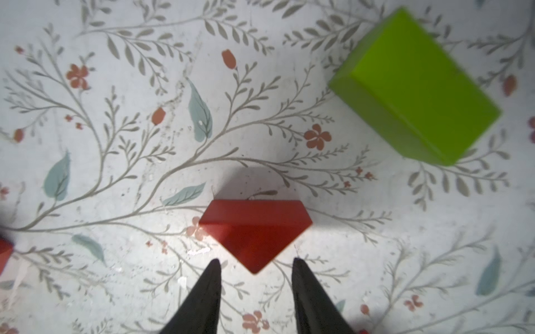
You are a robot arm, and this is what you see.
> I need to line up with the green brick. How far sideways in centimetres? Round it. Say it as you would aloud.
right by seven centimetres
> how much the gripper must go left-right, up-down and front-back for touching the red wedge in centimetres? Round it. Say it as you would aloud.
left by zero centimetres / up by two centimetres / forward by zero centimetres
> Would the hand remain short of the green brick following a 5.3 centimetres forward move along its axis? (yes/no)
no
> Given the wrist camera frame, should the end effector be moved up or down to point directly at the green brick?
up
